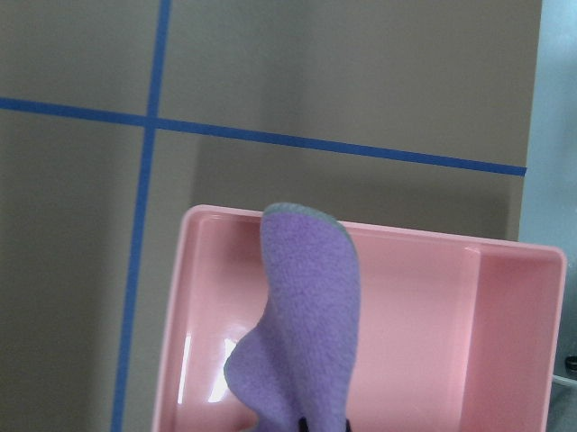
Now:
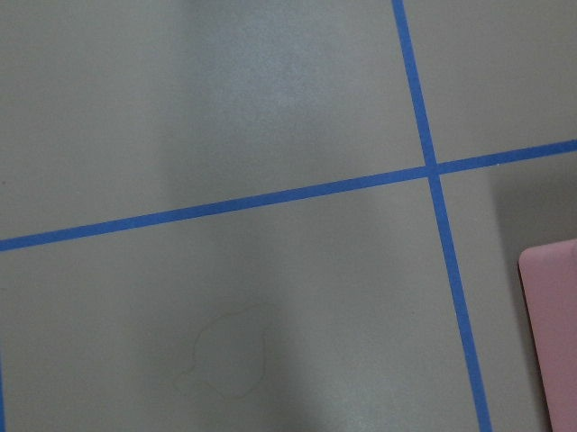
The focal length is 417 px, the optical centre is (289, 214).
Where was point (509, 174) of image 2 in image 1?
[218, 146]
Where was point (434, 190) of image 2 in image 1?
[146, 139]
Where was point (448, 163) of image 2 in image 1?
[167, 120]
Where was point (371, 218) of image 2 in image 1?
[80, 147]
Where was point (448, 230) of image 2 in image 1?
[148, 178]
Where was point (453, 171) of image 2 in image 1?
[170, 128]
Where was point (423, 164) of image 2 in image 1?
[144, 114]
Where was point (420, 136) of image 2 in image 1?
[150, 88]
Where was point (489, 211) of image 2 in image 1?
[190, 172]
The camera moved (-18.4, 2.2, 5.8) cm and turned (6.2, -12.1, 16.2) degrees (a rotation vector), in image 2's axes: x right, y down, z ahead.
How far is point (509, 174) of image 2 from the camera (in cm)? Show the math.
Match in image 1: (218, 146)
Lens distortion: small
Corrected for the turn = (218, 146) rotated by (-6.2, 12.1, -16.2) degrees = (297, 202)
Shift in x = 297 - 509 = -212 px
Pixels from centre = 297 - 289 = 8 px
Depth = (focal length * move right - pixels from centre * move ahead) / shift = (417 * (-18.4) - 8 * 5.8) / (-212) = (-7672.8 - 46.4) / (-212) = -7719.2 / (-212) = 36.4 cm
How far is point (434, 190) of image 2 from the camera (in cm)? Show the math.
Match in image 1: (146, 139)
Lens distortion: small
Corrected for the turn = (146, 139) rotated by (-6.2, 12.1, -16.2) degrees = (231, 215)
Shift in x = 231 - 434 = -203 px
Pixels from centre = 231 - 289 = -58 px
Depth = (focal length * move right - pixels from centre * move ahead) / shift = (417 * (-18.4) - (-58) * 5.8) / (-203) = (-7672.8 - (-336.4)) / (-203) = -7336.4 / (-203) = 36.1 cm
